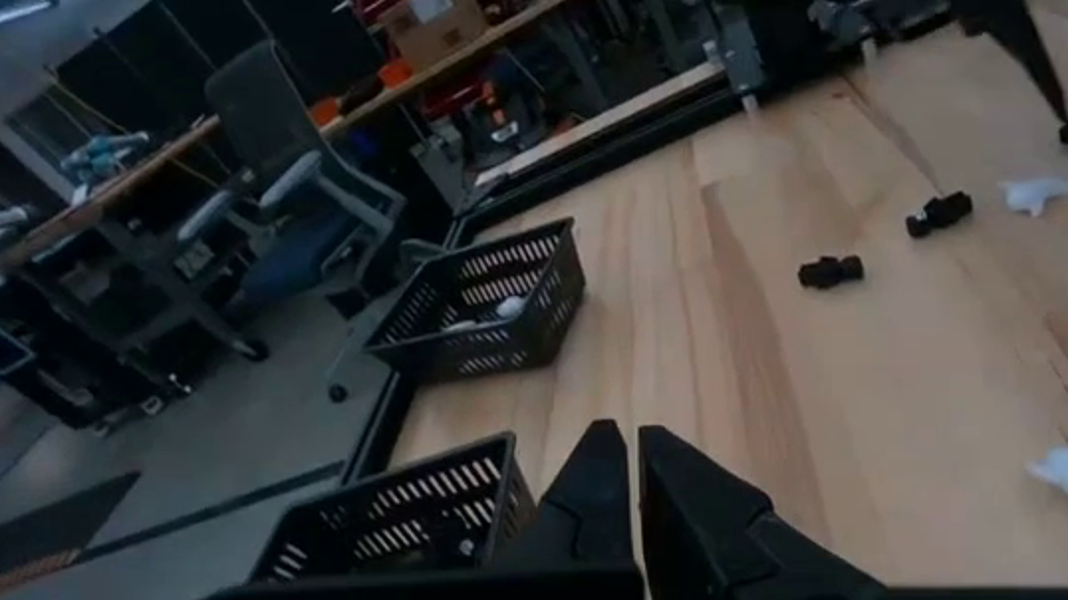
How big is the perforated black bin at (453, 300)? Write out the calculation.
True span: about 17.1 cm
Edges: (365, 347), (584, 282)
Apparent span = sqrt((584 - 365)^2 + (347 - 282)^2) = 228 px
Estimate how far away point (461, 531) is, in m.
0.334
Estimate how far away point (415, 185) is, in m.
2.825
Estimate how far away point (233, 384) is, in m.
3.171
